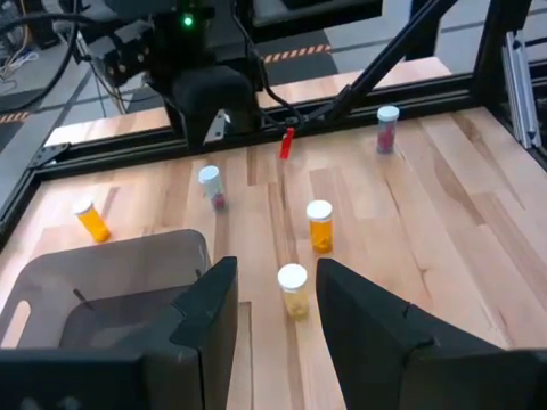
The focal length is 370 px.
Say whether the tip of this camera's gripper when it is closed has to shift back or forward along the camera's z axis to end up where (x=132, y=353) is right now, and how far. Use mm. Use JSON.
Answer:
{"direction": "back", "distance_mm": 75}

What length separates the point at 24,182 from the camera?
0.575 meters

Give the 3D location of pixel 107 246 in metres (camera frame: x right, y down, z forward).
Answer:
(-0.169, 0.042, 0.361)

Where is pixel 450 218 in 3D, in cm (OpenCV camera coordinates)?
(19.9, 1.5, 43.2)

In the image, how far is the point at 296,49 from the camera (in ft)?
9.081

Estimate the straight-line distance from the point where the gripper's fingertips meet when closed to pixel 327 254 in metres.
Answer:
0.318

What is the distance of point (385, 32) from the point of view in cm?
276.1

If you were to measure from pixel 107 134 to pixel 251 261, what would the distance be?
41.3 cm

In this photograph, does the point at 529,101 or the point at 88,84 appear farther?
the point at 88,84

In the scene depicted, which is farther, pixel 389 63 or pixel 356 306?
pixel 389 63

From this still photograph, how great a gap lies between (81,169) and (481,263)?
0.581 m

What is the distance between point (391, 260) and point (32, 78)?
12.463 ft

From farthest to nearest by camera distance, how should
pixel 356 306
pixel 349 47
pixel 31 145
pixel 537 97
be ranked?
1. pixel 349 47
2. pixel 31 145
3. pixel 537 97
4. pixel 356 306

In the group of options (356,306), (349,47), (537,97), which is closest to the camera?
(356,306)

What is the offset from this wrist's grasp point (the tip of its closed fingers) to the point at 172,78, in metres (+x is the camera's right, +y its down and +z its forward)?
(-0.094, -0.136, 0.222)

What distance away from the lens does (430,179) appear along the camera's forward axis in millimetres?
480

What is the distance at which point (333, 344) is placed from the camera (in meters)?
0.092

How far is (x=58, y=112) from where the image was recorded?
262.4cm

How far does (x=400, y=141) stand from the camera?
21.27 inches

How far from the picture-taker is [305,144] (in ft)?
1.860

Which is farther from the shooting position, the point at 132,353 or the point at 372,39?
the point at 372,39

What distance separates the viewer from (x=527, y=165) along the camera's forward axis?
0.474 meters

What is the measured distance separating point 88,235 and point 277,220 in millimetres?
263

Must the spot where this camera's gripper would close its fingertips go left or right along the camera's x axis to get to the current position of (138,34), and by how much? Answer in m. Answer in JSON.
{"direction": "left", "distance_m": 0.118}

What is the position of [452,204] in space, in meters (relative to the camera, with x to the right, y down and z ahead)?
(0.208, -0.001, 0.445)

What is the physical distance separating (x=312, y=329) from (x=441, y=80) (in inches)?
17.96

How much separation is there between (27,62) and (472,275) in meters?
4.333
